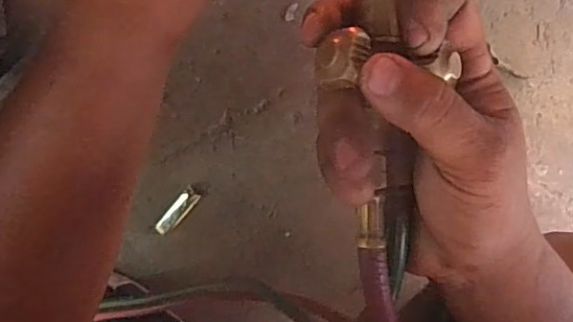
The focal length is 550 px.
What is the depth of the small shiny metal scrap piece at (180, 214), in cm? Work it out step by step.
Opposite edges: (198, 190), (158, 235)
Actual size: about 8.6 cm
Apparent size = sqrt((198 - 158)^2 + (235 - 190)^2) = 60 px
Depth = focal length * actual size / apparent size = 550 * 8.6 / 60 = 78.8 cm
